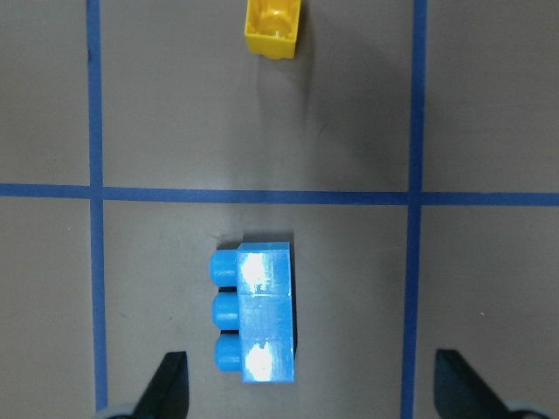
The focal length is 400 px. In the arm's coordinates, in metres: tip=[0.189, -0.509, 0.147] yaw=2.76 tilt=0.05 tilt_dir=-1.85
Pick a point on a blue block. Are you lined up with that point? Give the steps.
Blue block: pixel (259, 319)
Going straight down, the gripper lands at: (300, 274)
Gap right in the picture ≈ -0.029 m
Gap up in the picture ≈ -0.024 m
Picture right, in the arm's axes = (cos(yaw), sin(yaw)) = (cos(2.76), sin(2.76)) = (-0.928, 0.372)
Picture up, in the arm's axes = (-sin(yaw), cos(yaw)) = (-0.372, -0.928)
Move = gap right · picture right + gap up · picture up = -0.029 · (-0.928, 0.372) + (-0.024) · (-0.372, -0.928) = (0.036, 0.011) m
New position = tip + move = (0.189, -0.509) + (0.036, 0.011) = (0.225, -0.498) m
Distance to move = √(0.036² + 0.011²) = 0.038 m
Lined up (within 0.02 m)? 0.038 ≥ 0.02, so no
